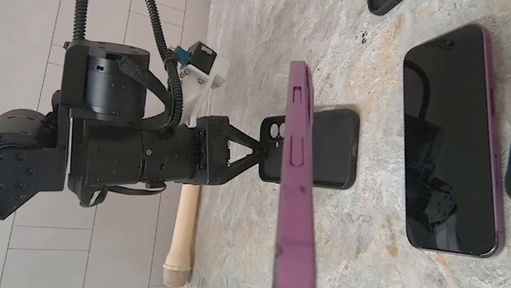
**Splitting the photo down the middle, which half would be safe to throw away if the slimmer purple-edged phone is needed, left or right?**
left

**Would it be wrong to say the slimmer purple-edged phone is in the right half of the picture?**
no

